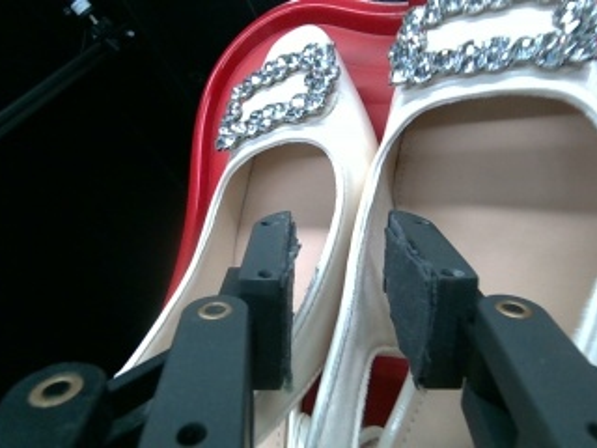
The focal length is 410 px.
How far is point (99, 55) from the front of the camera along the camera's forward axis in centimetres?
83.0

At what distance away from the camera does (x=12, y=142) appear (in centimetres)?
83.7

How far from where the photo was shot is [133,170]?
994 mm

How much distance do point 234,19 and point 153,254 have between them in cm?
62.9

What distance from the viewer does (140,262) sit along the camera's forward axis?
1.090 meters

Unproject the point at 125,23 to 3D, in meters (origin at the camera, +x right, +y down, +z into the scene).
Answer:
(-0.343, -0.399, 0.809)

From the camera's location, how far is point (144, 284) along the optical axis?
3.666ft

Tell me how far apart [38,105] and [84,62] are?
12.7 centimetres

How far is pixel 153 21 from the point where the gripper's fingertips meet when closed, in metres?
0.869

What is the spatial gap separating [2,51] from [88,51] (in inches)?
5.88

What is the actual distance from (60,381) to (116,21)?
2.996 feet

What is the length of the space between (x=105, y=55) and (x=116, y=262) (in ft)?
1.640

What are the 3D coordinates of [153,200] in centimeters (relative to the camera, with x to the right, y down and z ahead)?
(-37.2, -6.0, 105.4)

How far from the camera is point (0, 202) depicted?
0.861 meters

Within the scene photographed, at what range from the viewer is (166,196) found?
1071 mm

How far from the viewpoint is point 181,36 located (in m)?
0.847

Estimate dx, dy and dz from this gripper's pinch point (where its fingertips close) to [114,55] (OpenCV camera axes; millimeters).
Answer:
(-391, -356, 731)

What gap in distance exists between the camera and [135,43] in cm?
83.0

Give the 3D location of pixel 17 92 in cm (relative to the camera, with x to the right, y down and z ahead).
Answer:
(-56.1, -26.4, 81.7)

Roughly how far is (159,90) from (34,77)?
0.239 m
